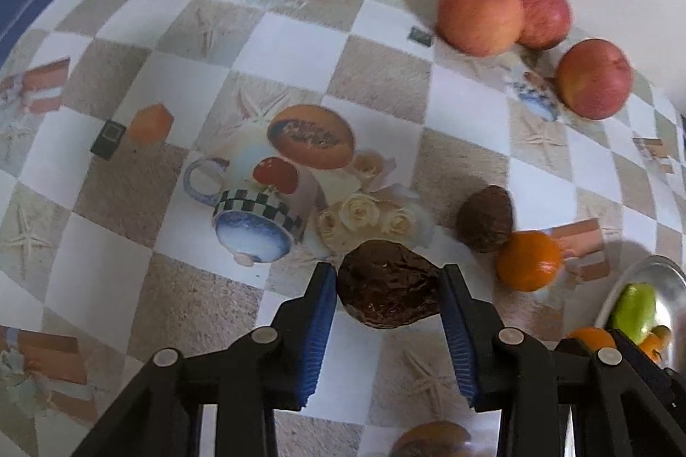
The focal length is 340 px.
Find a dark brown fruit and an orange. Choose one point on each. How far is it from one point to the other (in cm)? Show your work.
Dark brown fruit: pixel (485, 219), depth ≈ 18.2 cm
Orange: pixel (528, 261), depth ≈ 17.6 cm
Difference across the image ≈ 3.5 cm
Depth difference = 18.2 - 17.6 = 0.6 cm
Total distance = √(difference across the image² + depth difference²) = √(3.5² + 0.6²) = 3.6 cm
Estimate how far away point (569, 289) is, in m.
0.21
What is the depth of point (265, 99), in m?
0.20
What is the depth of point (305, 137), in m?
0.20
